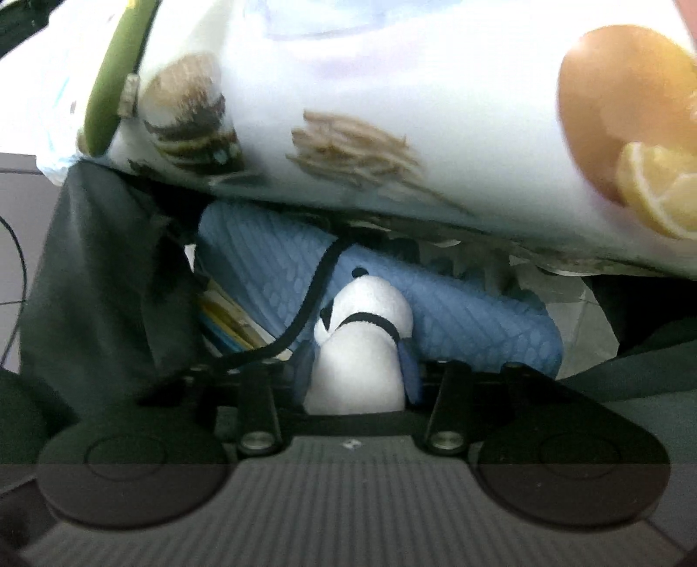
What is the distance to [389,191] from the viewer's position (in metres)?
0.14

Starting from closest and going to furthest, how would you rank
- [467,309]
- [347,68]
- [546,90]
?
[546,90] < [347,68] < [467,309]

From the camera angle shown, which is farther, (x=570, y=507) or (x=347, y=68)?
(x=347, y=68)

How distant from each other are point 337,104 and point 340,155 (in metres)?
0.02

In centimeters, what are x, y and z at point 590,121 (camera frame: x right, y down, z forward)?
(6.9, -4.3, 6.8)

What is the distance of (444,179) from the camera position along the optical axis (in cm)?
11.5

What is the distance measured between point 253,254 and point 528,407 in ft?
0.92

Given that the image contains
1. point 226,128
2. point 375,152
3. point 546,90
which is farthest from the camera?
point 226,128

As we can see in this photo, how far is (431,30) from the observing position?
7.9 centimetres

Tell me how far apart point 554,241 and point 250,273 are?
259 mm

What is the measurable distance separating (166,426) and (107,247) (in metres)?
0.24

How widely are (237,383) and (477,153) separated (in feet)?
0.34

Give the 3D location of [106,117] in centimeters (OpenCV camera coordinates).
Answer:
(-17.0, -10.4, 15.6)

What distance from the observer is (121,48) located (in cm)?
13.9

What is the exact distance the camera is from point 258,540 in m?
0.03

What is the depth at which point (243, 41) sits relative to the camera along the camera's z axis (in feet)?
0.36

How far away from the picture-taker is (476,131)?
92 mm

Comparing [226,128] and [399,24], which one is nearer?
[399,24]

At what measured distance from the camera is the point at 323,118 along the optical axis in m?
0.12

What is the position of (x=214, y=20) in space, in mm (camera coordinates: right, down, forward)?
(-67, -120, 110)

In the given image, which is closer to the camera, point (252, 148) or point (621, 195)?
point (621, 195)

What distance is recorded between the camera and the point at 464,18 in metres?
0.07

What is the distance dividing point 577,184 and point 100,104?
0.27m
